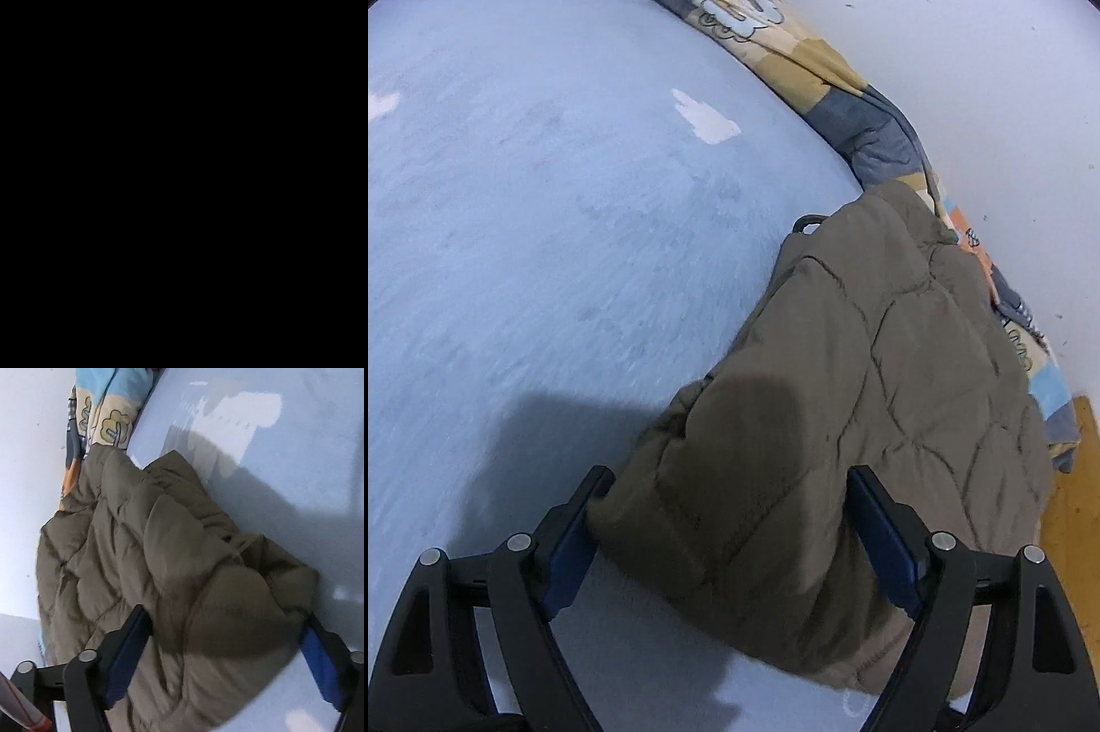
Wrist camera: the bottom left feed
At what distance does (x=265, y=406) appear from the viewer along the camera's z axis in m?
0.164

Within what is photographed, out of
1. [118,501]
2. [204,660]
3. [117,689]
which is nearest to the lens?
[117,689]

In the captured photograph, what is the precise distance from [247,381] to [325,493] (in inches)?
6.44

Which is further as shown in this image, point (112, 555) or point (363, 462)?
point (112, 555)

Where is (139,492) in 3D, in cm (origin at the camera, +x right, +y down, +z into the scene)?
(-3.0, -3.9, 15.6)

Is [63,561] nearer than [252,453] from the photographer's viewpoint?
No

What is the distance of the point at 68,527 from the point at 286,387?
0.260 metres

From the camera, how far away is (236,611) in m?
0.099

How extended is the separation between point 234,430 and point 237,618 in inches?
6.75

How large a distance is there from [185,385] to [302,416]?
28.4cm

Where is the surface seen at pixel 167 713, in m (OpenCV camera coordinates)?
(-0.014, 0.103, 0.124)

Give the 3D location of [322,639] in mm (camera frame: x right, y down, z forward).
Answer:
(54, 36, 77)

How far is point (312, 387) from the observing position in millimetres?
123

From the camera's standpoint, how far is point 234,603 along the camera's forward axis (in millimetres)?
100

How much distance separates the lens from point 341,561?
0.331ft

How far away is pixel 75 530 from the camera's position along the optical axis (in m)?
0.243

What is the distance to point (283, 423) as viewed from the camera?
14.5 cm

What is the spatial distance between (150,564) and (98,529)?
10.4 cm

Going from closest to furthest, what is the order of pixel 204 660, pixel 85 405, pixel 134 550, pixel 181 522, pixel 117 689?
1. pixel 117 689
2. pixel 204 660
3. pixel 181 522
4. pixel 134 550
5. pixel 85 405

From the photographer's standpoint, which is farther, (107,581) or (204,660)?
(107,581)

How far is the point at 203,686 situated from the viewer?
106 mm

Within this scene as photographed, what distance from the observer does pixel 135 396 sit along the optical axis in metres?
0.479

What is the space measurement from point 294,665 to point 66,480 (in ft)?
2.606
